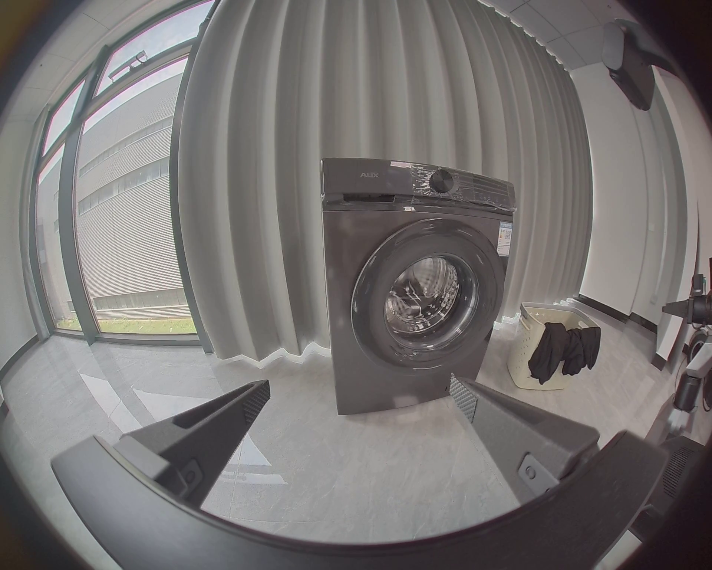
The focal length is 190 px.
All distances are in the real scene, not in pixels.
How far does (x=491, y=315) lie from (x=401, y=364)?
1.081 ft

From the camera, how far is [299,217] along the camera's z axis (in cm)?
82.1

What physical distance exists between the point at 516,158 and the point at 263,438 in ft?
6.440

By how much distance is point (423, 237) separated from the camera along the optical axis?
0.441 m

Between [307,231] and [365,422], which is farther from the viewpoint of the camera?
[307,231]

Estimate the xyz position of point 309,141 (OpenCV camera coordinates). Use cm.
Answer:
(-19.6, -61.0, 69.3)

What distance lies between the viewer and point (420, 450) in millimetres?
505

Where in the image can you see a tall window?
(126,222)

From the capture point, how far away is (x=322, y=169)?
39.4cm

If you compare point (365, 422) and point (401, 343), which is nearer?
point (401, 343)

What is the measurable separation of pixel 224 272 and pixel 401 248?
80.0 cm

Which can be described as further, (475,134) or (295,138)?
(475,134)

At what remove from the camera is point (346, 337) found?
0.533 metres

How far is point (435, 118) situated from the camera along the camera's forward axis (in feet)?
2.448

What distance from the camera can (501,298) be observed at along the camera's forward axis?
521 mm

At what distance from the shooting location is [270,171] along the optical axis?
2.256 ft

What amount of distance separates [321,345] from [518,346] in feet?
3.337

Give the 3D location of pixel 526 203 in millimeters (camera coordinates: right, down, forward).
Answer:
(1189, -568, 1000)
